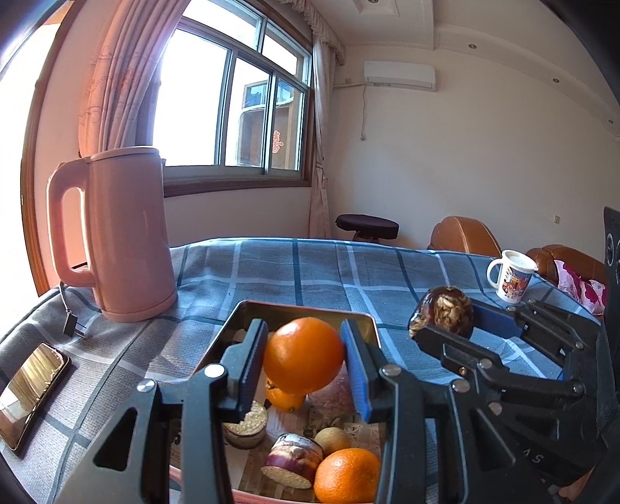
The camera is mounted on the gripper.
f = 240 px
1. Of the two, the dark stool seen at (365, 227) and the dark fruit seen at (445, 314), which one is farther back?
dark stool
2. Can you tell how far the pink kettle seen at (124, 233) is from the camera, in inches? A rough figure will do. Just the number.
9
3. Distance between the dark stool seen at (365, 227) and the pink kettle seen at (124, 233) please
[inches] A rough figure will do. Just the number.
78
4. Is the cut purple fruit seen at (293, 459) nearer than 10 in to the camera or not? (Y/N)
Y.
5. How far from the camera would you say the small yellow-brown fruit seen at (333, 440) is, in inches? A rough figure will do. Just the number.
5
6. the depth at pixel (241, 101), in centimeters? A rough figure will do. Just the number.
135
